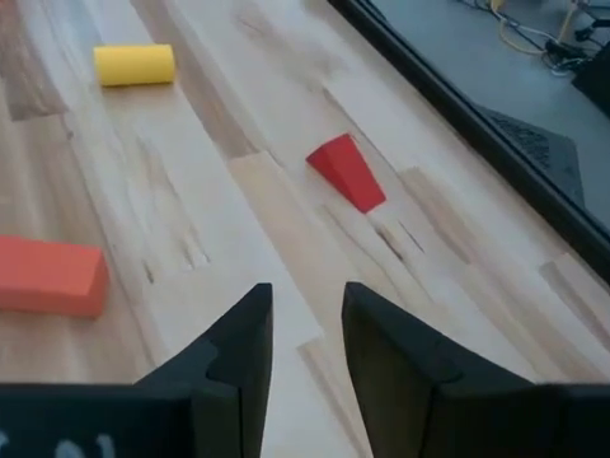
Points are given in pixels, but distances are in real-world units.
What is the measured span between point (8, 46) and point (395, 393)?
1.346 ft

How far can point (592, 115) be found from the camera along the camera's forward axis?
2343 millimetres

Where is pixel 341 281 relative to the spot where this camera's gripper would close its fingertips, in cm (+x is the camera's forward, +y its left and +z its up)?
(16.4, -2.2, -1.5)

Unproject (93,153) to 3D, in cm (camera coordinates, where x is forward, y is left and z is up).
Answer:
(28.3, 15.2, 5.4)

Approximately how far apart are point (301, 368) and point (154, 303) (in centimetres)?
9.3

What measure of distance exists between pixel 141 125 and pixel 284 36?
0.199 meters

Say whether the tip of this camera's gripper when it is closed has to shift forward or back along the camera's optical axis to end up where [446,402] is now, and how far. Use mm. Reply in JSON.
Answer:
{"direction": "back", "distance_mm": 53}

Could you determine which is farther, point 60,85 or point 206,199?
point 60,85

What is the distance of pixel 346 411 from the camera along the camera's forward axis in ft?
0.740

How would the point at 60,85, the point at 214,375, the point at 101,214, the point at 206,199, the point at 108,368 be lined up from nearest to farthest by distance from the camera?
1. the point at 214,375
2. the point at 108,368
3. the point at 101,214
4. the point at 206,199
5. the point at 60,85

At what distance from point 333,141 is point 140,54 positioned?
169 mm

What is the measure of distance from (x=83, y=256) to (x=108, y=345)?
0.050 metres

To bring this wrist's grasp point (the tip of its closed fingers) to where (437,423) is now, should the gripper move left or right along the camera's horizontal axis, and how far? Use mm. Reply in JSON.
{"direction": "right", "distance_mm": 17}

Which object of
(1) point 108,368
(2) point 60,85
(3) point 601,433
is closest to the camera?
(3) point 601,433

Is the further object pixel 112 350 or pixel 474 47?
pixel 474 47

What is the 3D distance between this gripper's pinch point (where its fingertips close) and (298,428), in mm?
135

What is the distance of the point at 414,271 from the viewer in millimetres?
293

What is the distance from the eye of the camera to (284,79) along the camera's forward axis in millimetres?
387

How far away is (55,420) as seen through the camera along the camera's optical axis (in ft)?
0.112

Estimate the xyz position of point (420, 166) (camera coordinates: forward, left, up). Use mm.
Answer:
(360, -96, 53)

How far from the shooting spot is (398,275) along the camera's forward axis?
0.288 meters

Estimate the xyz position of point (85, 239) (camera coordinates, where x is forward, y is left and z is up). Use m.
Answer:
(0.244, 0.136, -0.007)

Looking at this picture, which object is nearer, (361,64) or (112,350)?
(112,350)

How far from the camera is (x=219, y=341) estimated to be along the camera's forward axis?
2.79 inches

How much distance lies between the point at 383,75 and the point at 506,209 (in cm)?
18.0

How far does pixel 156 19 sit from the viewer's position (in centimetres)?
39.6

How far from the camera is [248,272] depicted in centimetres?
26.0
